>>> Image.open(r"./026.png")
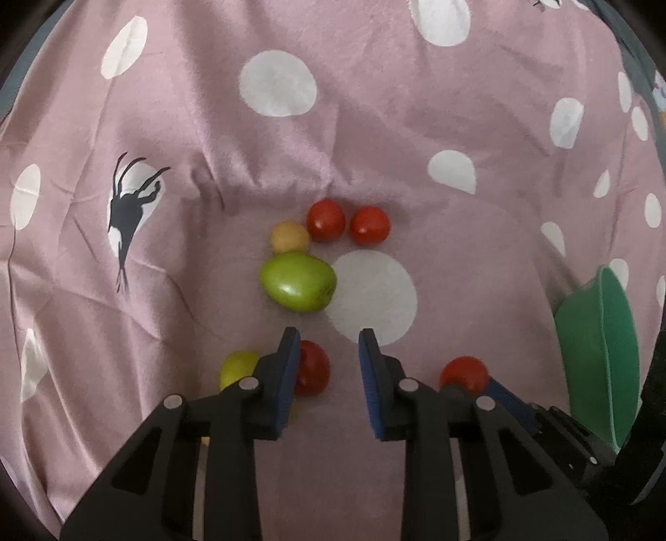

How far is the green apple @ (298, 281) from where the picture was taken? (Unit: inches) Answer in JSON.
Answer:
{"estimate_in": 5.3}
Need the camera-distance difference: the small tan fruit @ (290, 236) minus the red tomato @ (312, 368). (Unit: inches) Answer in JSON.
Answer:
{"estimate_in": 1.3}
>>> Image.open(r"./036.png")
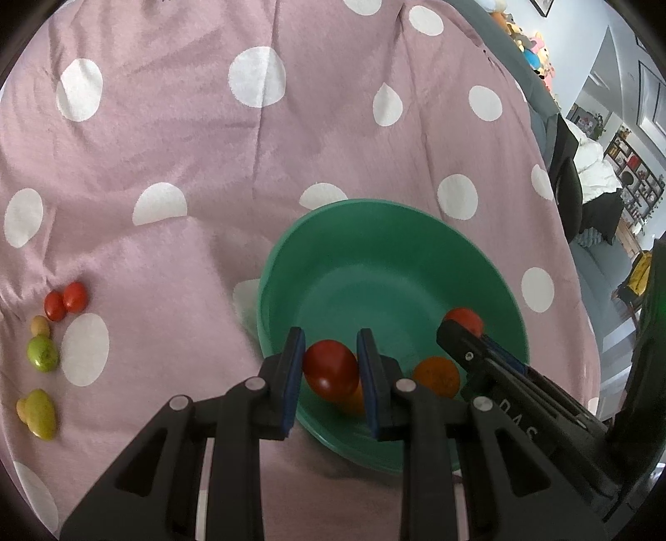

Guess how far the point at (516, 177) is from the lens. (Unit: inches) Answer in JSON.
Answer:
{"estimate_in": 12.3}
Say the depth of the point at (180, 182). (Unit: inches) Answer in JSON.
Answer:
{"estimate_in": 9.3}
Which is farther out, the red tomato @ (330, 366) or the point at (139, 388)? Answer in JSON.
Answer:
{"estimate": "point at (139, 388)"}
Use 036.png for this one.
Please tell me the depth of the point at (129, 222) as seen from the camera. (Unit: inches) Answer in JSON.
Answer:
{"estimate_in": 8.2}
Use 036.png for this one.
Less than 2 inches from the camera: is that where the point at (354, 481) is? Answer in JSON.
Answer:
{"estimate": false}
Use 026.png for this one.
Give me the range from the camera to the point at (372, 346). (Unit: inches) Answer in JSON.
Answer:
{"estimate_in": 4.1}
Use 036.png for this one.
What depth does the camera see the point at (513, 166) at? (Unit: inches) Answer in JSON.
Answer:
{"estimate_in": 12.3}
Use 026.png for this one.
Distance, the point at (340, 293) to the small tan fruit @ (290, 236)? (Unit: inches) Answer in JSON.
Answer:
{"estimate_in": 1.9}
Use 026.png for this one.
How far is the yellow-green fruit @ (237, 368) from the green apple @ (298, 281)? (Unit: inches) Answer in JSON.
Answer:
{"estimate_in": 2.2}
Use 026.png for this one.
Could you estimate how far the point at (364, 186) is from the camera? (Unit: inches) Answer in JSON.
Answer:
{"estimate_in": 6.9}
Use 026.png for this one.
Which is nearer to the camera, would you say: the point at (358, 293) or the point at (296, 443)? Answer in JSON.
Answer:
{"estimate": "point at (296, 443)"}
